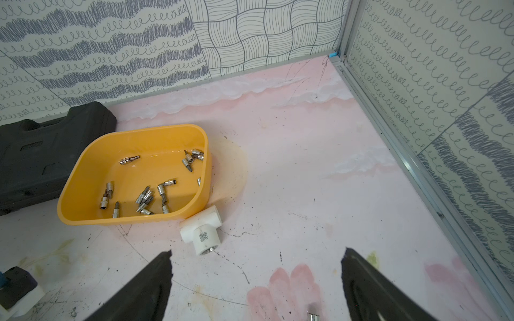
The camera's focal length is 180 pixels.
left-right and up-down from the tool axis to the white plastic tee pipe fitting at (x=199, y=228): left: 0.087 metres; down: 0.126 metres
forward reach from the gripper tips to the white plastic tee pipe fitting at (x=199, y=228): 0.138 metres
